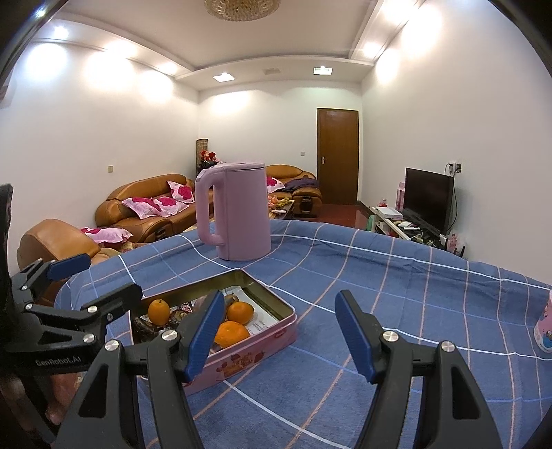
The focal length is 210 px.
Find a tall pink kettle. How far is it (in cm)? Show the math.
Location: (242, 226)
Edges: (229, 163), (235, 260)
Span in pixels = √((235 - 229)² + (260 - 163)²) = 97 px
True span ≈ 21.4 cm
Depth = focal length × true span / span in pixels = 210 × 21.4 / 97 = 46.3 cm
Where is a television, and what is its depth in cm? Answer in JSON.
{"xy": [428, 190], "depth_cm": 142.5}
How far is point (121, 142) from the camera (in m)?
2.116
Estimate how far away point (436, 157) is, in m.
1.433
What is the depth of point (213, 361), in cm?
18.1
